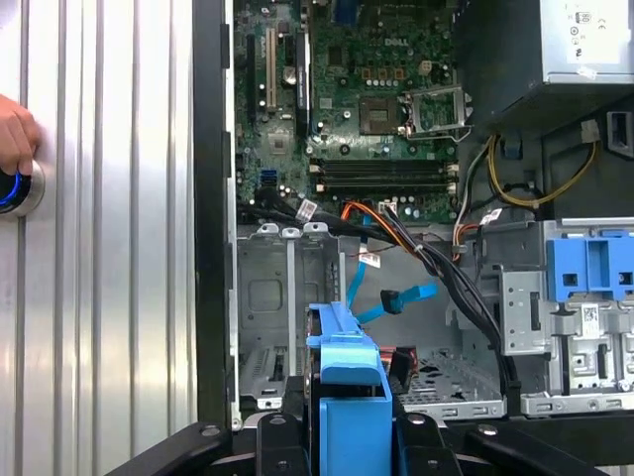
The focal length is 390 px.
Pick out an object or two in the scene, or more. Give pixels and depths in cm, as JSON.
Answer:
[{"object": "blue-ringed button", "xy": [15, 189], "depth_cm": 39.6}]

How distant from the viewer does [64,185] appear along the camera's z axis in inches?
16.79

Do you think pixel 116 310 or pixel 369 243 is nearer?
pixel 369 243

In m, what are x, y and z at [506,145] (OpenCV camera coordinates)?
(0.220, -0.112, 0.448)

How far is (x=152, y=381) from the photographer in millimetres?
426

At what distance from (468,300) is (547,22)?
225mm

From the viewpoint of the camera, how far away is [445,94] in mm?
436

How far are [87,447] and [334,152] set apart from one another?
0.415 metres

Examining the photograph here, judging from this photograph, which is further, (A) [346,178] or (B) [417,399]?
(A) [346,178]

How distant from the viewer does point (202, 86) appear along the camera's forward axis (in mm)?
263

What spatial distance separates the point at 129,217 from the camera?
0.430 metres

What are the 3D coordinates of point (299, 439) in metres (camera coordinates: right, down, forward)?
(-0.004, 0.052, 0.104)

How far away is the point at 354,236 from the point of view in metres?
0.375

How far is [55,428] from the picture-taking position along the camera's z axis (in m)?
0.417

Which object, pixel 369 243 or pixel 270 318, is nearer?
pixel 369 243

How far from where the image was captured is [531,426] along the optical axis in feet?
0.891

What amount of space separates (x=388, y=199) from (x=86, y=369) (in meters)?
0.374

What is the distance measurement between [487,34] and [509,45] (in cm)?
4.6
